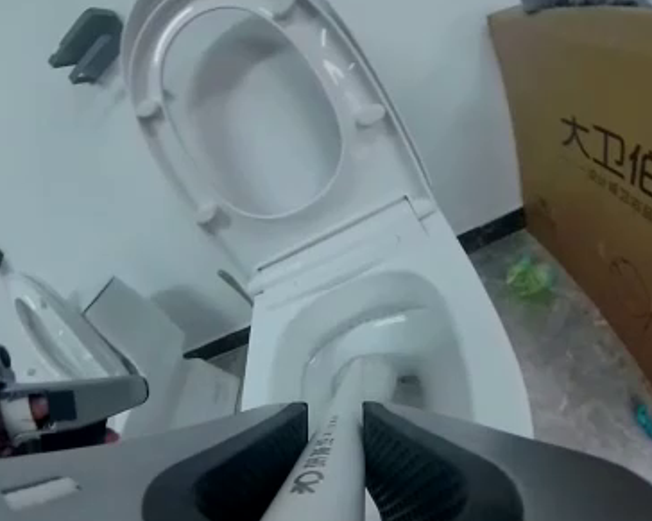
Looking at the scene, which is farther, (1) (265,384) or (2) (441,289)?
(1) (265,384)

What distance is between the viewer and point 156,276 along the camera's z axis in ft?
2.888

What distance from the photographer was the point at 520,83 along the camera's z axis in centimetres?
46.8

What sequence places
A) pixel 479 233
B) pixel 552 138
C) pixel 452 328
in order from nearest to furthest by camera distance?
pixel 452 328
pixel 552 138
pixel 479 233

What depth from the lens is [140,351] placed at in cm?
66.1

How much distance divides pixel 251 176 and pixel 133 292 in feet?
1.887

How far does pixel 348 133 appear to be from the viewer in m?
0.361

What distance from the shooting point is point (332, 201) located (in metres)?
0.423

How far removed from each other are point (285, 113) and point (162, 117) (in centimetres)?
19.3

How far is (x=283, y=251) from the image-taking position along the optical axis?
48.3 cm

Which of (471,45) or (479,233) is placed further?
(479,233)

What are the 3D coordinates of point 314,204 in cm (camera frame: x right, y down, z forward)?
(-1.9, -8.7, 42.3)

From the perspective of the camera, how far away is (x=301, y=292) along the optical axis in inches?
17.68

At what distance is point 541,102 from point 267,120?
55.6cm

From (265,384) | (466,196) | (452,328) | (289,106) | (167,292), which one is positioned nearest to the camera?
(452,328)

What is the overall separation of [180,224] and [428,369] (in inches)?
30.32

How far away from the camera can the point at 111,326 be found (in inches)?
24.34

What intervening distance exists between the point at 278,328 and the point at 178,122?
1.226 ft

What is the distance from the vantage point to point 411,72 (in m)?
0.543

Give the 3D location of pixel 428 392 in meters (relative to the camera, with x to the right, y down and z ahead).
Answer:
(0.202, 0.261, 0.480)

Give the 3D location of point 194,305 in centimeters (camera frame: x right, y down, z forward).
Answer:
(-50.0, 16.8, 97.1)

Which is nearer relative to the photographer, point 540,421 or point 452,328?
point 452,328

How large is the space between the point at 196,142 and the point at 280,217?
19.0 cm
